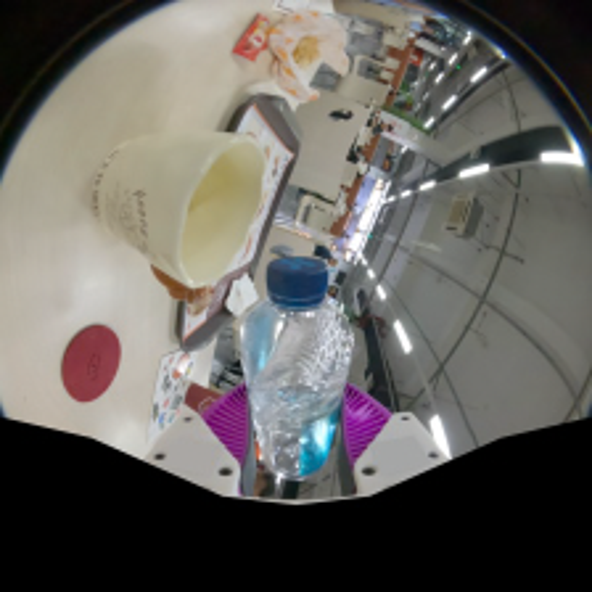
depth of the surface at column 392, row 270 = 6.81 m
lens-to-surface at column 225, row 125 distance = 0.20 m
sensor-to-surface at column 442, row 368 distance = 3.26 m
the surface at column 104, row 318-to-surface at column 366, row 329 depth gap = 6.76 m
